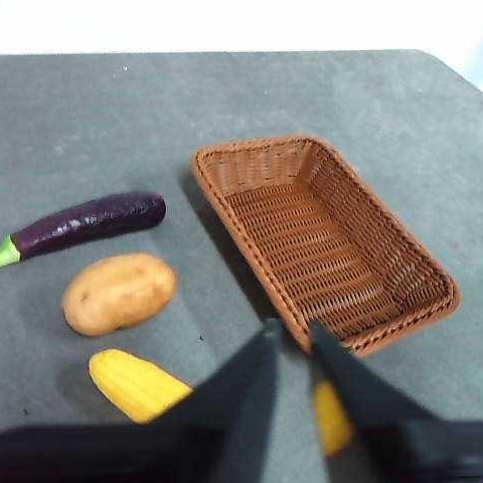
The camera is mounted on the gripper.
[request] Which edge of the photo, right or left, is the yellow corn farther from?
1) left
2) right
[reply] 2) right
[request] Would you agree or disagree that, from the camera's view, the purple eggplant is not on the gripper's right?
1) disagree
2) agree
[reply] 2) agree
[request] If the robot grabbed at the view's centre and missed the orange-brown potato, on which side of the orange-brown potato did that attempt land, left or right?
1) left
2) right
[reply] 2) right
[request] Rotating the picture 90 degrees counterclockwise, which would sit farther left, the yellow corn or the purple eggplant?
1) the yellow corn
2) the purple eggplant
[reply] 2) the purple eggplant
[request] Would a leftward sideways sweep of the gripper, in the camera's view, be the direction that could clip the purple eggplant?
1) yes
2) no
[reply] 1) yes
